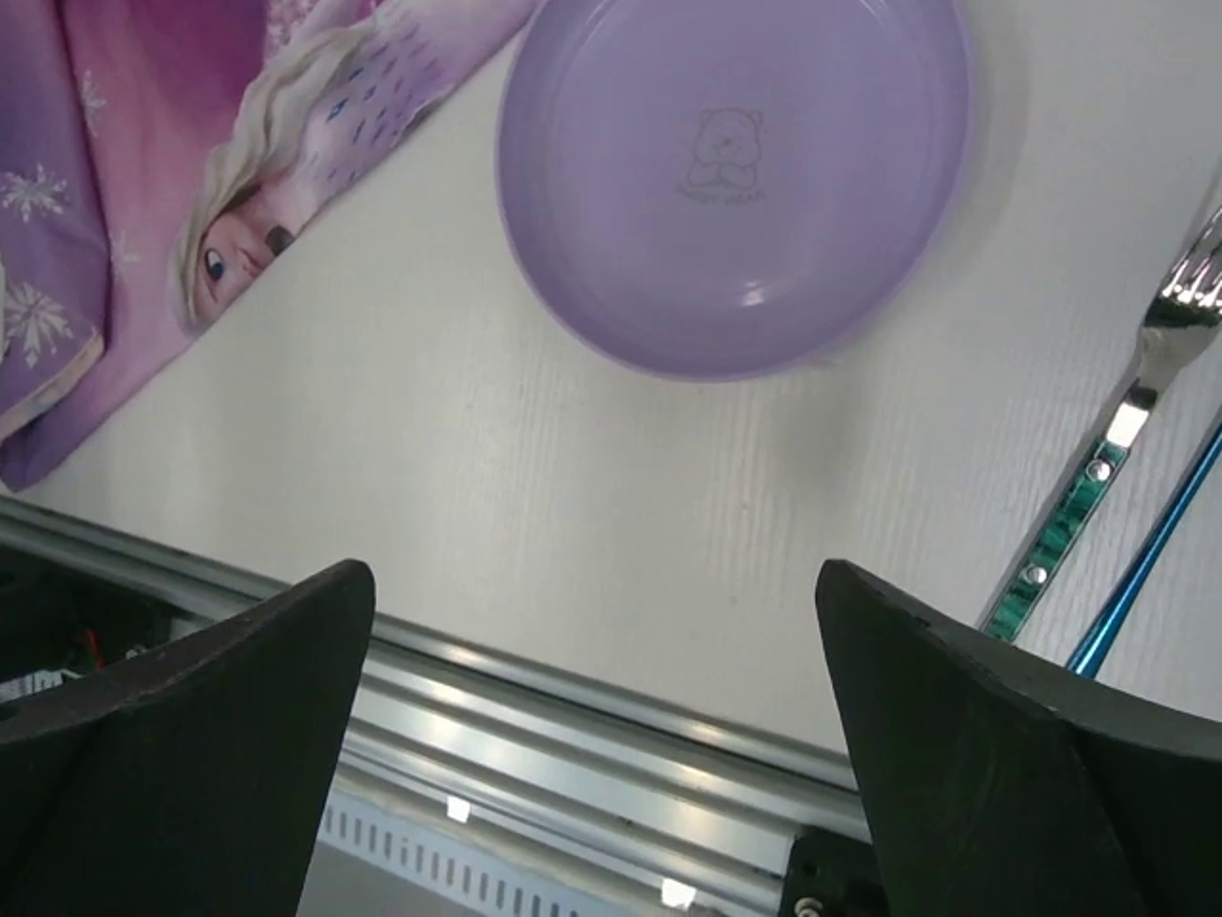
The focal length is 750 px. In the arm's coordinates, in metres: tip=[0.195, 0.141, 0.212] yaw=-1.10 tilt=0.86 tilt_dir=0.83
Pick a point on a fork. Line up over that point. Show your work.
Fork: at (1100, 478)
Where the gripper would land: (766, 476)
Error right in the picture ≈ 0.129 m
Error up in the picture ≈ 0.005 m
Picture right, in the arm's axes = (cos(yaw), sin(yaw)) = (cos(-1.10), sin(-1.10)) = (0.454, -0.891)
Picture up, in the arm's axes = (-sin(yaw), cos(yaw)) = (0.891, 0.454)
Move = error right × picture right + error up × picture up = 0.129 × (0.454, -0.891) + 0.005 × (0.891, 0.454) = (0.063, -0.113) m
Goal = tip + move = (0.195, 0.141) + (0.063, -0.113) = (0.258, 0.028) m
Distance to move = √(0.063² + (-0.113)²) = 0.129 m
Lined up already (within 0.02 m)? 0.129 ≥ 0.02, so no
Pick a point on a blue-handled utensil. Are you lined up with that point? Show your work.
Blue-handled utensil: at (1146, 570)
Where the gripper would land: (766, 476)
Error right in the picture ≈ 0.147 m
Error up in the picture ≈ -0.030 m
Picture right, in the arm's axes = (cos(yaw), sin(yaw)) = (cos(-1.10), sin(-1.10)) = (0.454, -0.891)
Picture up, in the arm's axes = (-sin(yaw), cos(yaw)) = (0.891, 0.454)
Move = error right × picture right + error up × picture up = 0.147 × (0.454, -0.891) + (-0.030) × (0.891, 0.454) = (0.040, -0.145) m
Goal = tip + move = (0.195, 0.141) + (0.040, -0.145) = (0.235, -0.004) m
Distance to move = √(0.040² + (-0.145)²) = 0.150 m
Lined up (within 0.02 m)? 0.150 ≥ 0.02, so no
